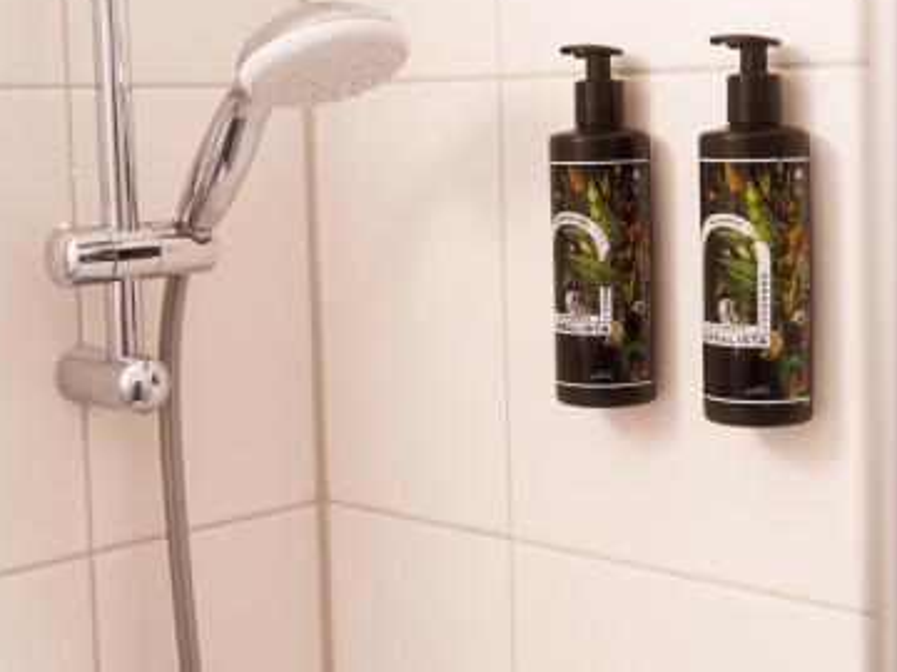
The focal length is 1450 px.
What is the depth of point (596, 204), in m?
0.925
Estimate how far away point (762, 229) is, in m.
0.851
